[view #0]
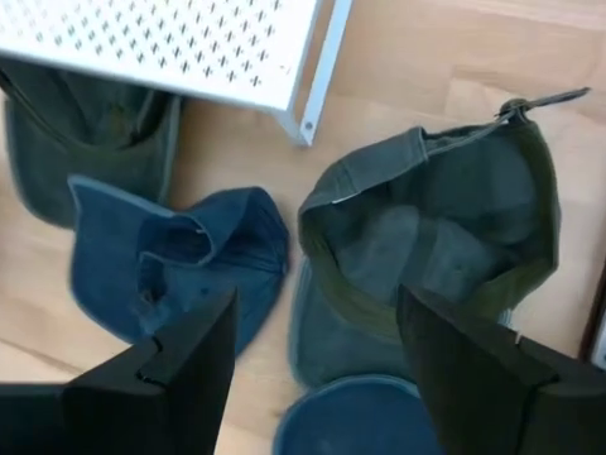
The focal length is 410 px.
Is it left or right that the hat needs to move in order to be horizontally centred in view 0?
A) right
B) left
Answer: A)
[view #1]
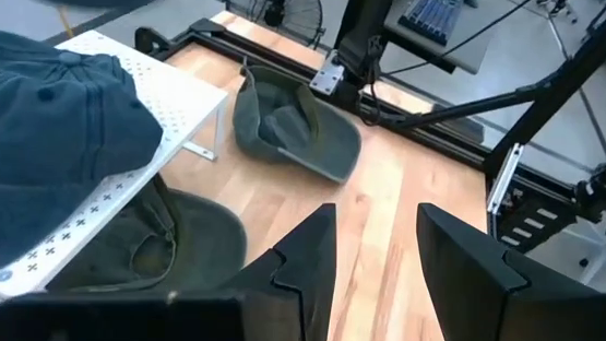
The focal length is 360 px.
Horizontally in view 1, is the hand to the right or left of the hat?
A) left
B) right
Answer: B)
